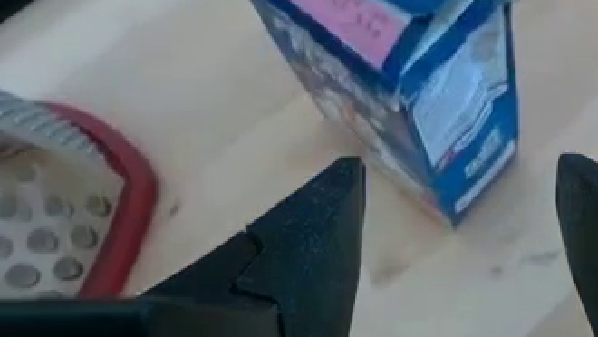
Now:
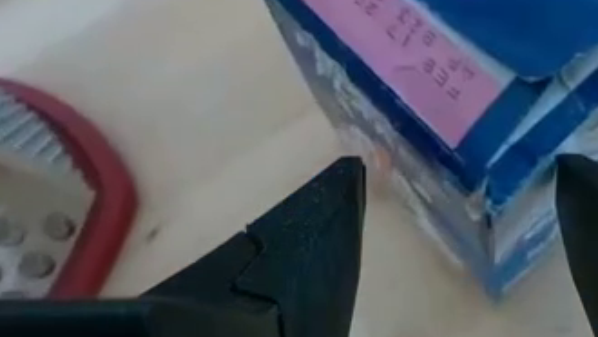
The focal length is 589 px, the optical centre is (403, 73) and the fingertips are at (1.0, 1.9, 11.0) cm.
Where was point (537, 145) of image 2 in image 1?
[433, 60]
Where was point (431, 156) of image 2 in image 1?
[369, 79]
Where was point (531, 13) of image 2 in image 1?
out of view
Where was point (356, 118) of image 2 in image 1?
[325, 80]
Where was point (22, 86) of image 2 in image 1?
[52, 104]
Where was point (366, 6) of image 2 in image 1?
out of view
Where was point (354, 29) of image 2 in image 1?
[311, 3]
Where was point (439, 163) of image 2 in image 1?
[374, 82]
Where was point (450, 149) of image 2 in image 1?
[378, 70]
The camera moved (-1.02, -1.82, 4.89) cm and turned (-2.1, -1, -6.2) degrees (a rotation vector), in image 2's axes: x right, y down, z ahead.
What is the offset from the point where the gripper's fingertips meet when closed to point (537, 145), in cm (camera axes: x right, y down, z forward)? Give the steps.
Match in image 1: (433, 60)
Lens distortion: small
Corrected for the turn = (433, 60) rotated by (2.1, 1, 6.2) degrees = (446, 42)
Parallax in y = 42 - 145 = -103 px
Pixels from centre = 42 - 73 = -31 px
Depth = (focal length * move down - pixels from centre * move ahead) / parallax = (589 * (-1.82) - (-31) * 4.89) / (-103) = (-1071.98 - (-151.59)) / (-103) = -920.39 / (-103) = 8.9 cm
Right of the camera = (x - centre x) * depth / focal length = (537 - 403) * 8.9 / 589 = 2.0 cm
Down from the camera = (y - centre y) * depth / focal length = (145 - 73) * 8.9 / 589 = 1.1 cm
Offset = (right, down, depth) - fingertips = (2.0, 1.1, 8.9) - (1.0, 1.9, 11.0) = (1.0, -0.8, -2.1) cm
Would the fingertips close on that exact spot? maybe
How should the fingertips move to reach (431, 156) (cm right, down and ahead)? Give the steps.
Match in image 1: (369, 79)
Lens distortion: small
Corrected for the turn = (369, 79) rotated by (2.1, 1, 6.2) degrees = (380, 54)
Parallax in y = 54 - 156 = -102 px
Pixels from centre = 54 - 73 = -19 px
Depth = (focal length * move down - pixels from centre * move ahead) / parallax = (589 * (-1.82) - (-19) * 4.89) / (-102) = (-1071.98 - (-92.91)) / (-102) = -979.07 / (-102) = 9.6 cm
Right of the camera = (x - centre x) * depth / focal length = (431 - 403) * 9.6 / 589 = 0.5 cm
Down from the camera = (y - centre y) * depth / focal length = (156 - 73) * 9.6 / 589 = 1.4 cm
Offset = (right, down, depth) - fingertips = (0.5, 1.4, 9.6) - (1.0, 1.9, 11.0) = (-0.5, -0.5, -1.4) cm
Would the fingertips close on that exact spot? yes
